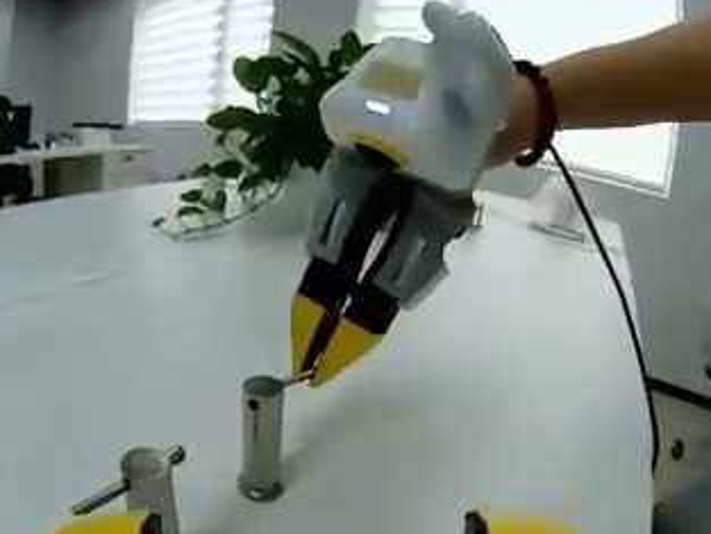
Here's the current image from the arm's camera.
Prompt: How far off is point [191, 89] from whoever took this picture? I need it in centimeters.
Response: 337.1

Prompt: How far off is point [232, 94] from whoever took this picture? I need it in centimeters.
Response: 319.0

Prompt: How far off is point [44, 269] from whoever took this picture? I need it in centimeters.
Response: 51.5

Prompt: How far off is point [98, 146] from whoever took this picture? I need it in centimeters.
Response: 293.3

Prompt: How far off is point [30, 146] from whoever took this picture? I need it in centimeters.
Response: 289.6

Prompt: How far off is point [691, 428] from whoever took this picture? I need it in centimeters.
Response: 171.3

